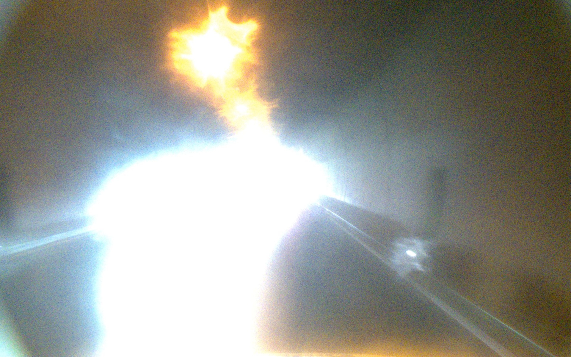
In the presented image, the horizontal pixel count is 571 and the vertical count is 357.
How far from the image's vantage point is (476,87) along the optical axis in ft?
29.8

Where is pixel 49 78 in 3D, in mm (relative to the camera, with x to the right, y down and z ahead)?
(-6516, -2518, 13004)

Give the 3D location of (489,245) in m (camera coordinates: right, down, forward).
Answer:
(3.47, 1.15, 8.35)

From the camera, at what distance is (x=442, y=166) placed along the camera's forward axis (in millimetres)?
11602

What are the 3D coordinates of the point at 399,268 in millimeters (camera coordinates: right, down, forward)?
(1890, 1519, 8278)

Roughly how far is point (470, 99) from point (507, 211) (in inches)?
97.9

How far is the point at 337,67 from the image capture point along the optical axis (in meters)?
16.1

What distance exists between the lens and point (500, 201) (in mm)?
8005

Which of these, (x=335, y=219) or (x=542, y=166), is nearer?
(x=542, y=166)

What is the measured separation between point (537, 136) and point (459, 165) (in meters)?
2.97

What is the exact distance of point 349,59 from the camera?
49.2 ft

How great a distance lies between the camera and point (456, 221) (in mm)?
9995

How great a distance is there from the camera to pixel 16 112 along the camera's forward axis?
12.1m

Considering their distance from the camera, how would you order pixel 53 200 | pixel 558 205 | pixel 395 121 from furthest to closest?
pixel 395 121
pixel 53 200
pixel 558 205

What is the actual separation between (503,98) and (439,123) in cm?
313

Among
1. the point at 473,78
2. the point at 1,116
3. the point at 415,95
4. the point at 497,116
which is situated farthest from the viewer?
the point at 415,95

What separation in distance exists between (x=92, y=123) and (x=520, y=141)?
544 inches

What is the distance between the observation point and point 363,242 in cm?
1159

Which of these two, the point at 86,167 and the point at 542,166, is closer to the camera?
the point at 542,166

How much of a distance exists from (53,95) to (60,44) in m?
1.72

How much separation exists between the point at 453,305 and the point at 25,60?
11148mm

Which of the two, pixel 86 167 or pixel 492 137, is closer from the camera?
pixel 492 137

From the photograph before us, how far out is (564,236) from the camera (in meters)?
6.42
